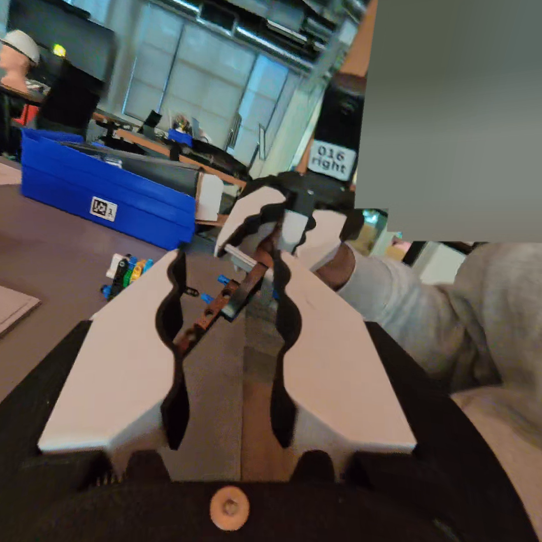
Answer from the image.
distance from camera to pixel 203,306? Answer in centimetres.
about 42.5 centimetres
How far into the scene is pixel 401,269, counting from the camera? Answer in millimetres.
about 389 millimetres
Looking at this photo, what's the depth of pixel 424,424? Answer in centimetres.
about 6.9 centimetres
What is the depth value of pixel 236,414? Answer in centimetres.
about 27.0 centimetres
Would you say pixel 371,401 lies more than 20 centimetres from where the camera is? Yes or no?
no
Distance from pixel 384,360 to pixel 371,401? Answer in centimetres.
about 1.4 centimetres
